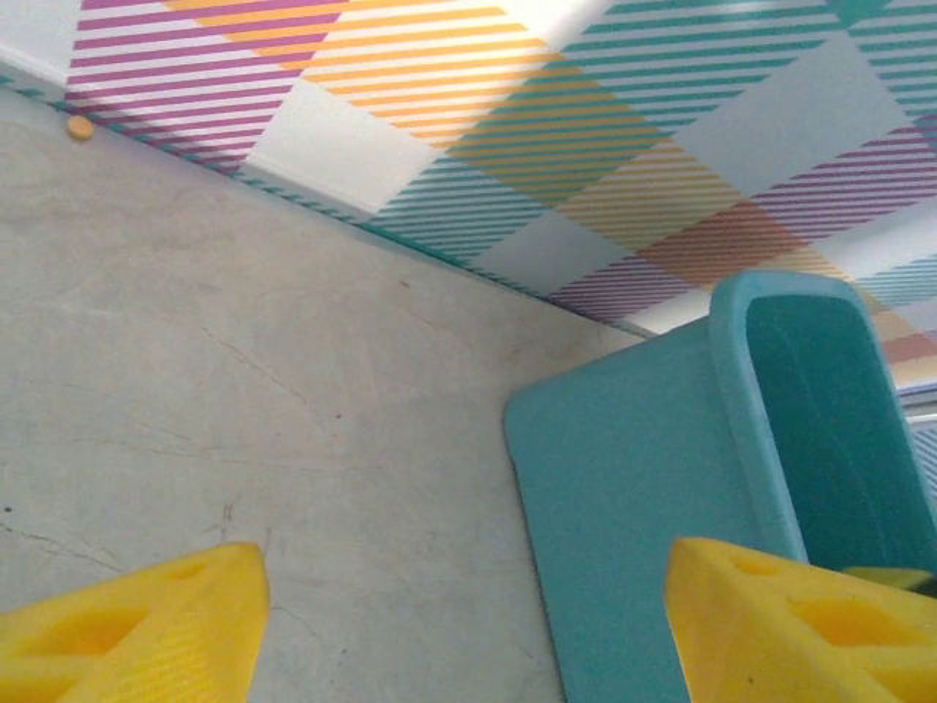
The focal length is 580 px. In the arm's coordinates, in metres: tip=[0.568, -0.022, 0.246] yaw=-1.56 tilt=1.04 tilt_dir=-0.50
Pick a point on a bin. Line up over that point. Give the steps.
Bin: at (750, 428)
Spot straight below the gripper: (144, 586)
Gap right in the picture ~ 0.190 m
Gap up in the picture ~ 0.062 m
Picture right, in the arm's axes = (cos(yaw), sin(yaw)) = (cos(-1.56), sin(-1.56)) = (0.011, -1.000)
Picture up, in the arm's axes = (-sin(yaw), cos(yaw)) = (1.000, 0.011)
Move = gap right * picture right + gap up * picture up = 0.190 * (0.011, -1.000) + 0.062 * (1.000, 0.011) = (0.064, -0.189) m
Target = tip + move = (0.568, -0.022) + (0.064, -0.189) = (0.632, -0.211) m
Distance to move = sqrt(0.064**2 + (-0.189)**2) = 0.200 m
Lined up before the move (within 0.02 m)? 0.200 >= 0.02, so no
